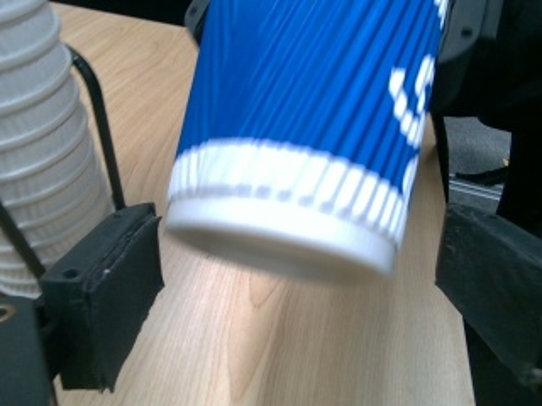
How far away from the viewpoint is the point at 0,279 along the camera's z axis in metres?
0.195

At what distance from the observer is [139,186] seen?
29.2 centimetres

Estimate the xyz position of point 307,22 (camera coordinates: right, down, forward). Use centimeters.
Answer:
(0.8, -4.0, 8.1)

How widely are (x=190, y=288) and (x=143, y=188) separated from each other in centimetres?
10.1

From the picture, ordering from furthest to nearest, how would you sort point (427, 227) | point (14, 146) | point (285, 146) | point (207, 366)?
point (427, 227) > point (207, 366) > point (14, 146) > point (285, 146)

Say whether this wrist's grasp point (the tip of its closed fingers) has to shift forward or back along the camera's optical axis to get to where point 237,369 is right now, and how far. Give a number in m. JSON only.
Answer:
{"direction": "forward", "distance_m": 0.089}

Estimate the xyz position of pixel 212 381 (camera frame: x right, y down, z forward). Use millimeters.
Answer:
(-32, 97, 197)

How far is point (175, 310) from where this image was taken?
0.732ft

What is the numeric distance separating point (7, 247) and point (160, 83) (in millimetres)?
281

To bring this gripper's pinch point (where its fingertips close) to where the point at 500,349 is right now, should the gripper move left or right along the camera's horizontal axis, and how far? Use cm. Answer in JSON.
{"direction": "right", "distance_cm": 4.2}

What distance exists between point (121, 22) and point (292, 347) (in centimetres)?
50.3

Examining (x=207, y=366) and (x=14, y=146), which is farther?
(x=207, y=366)

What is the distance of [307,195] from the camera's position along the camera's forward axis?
0.251ft

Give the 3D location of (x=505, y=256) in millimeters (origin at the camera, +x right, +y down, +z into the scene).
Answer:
(48, 11, 76)

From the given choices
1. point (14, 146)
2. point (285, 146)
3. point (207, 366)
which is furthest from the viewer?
point (207, 366)

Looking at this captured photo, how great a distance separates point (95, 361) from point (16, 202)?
0.121 metres

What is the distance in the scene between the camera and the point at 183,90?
1.313 feet

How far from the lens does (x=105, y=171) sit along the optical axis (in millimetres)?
294

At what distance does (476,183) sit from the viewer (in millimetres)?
1318

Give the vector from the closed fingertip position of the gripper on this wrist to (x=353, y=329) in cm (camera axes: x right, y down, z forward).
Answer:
(4.4, 7.0, 11.4)

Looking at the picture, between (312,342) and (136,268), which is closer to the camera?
(136,268)

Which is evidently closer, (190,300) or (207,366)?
(207,366)

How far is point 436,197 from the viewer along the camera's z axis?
32.1 centimetres

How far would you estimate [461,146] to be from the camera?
60.40 inches

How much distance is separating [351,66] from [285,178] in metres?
0.027

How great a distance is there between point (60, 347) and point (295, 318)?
17.9 cm

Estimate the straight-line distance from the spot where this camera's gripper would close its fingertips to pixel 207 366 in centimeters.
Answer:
12.8
